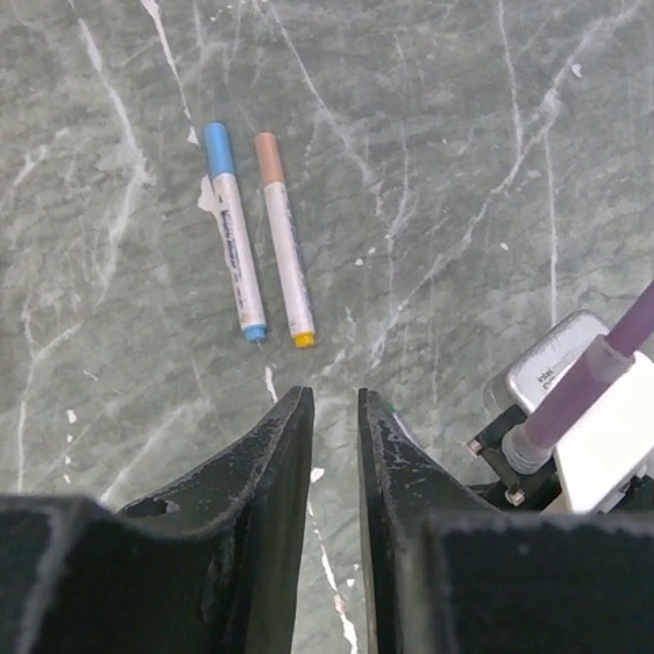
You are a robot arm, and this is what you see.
Say the blue cap at (214, 132) is blown rightward. Does it drift toward the middle or the edge of the image?
the middle
Panning which way, right or left, would be sensible if you want the blue cap at (214, 132) centred in the shot?
left
